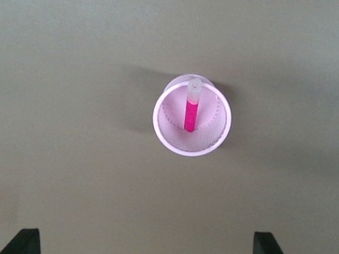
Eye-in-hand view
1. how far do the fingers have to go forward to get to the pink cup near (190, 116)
Roughly 11.7 in.
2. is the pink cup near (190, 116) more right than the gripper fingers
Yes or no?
Yes
